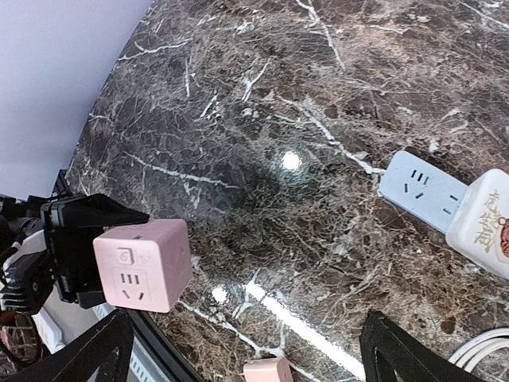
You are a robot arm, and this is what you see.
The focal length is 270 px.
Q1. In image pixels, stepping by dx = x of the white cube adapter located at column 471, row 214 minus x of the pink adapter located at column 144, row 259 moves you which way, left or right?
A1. Right

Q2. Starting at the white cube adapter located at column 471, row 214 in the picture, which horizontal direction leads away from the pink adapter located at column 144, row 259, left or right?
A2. Right

